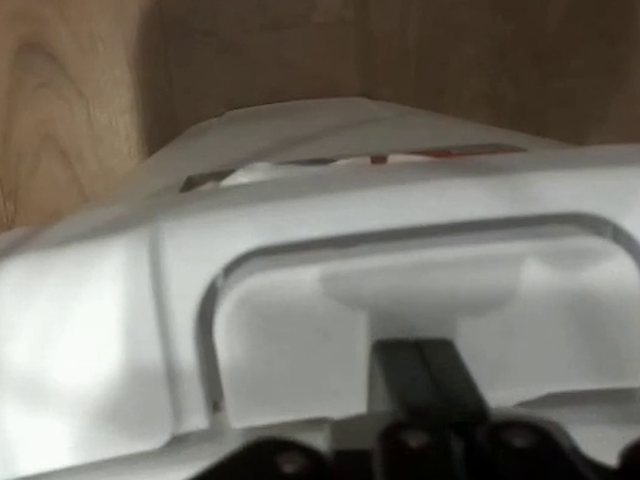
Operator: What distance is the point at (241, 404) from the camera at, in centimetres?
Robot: roughly 17.1 cm
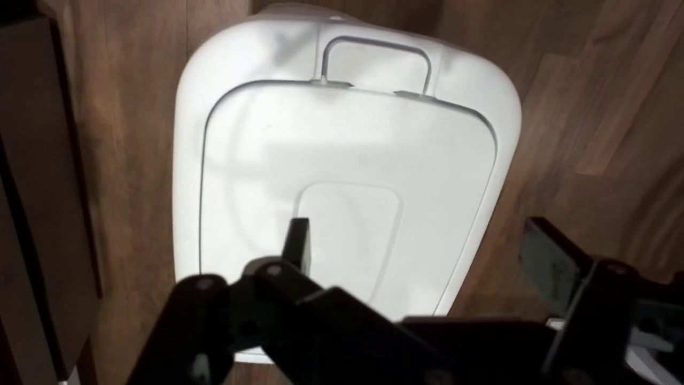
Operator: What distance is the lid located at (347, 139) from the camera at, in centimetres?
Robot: roughly 33.0 cm
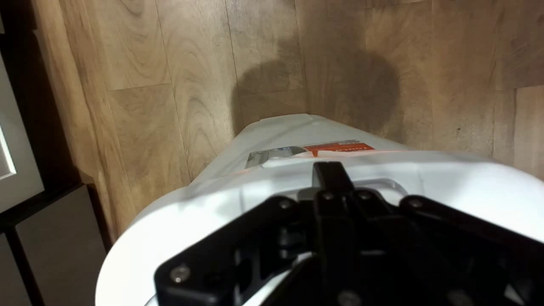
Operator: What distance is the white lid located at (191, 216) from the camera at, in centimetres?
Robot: roughly 17.6 cm
